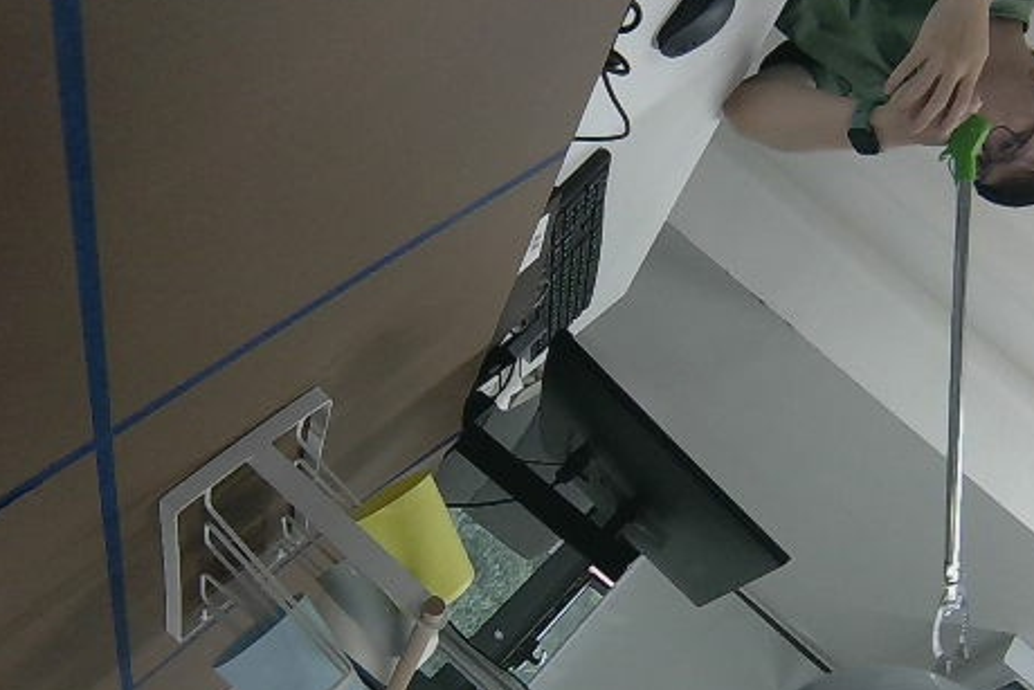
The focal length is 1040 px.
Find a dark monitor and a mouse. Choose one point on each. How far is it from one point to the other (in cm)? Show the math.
Dark monitor: pixel (652, 500), depth ≈ 115.0 cm
Mouse: pixel (709, 1), depth ≈ 105.2 cm
Difference across the image ≈ 51.1 cm
Depth difference = 115.0 − 105.2 = 9.8 cm
Straight-line distance = √(difference across the image² + depth difference²) = √(51.1² + 9.8²) = 52.0 cm
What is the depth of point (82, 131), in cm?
37.1
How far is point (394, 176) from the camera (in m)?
0.59
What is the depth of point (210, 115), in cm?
42.4
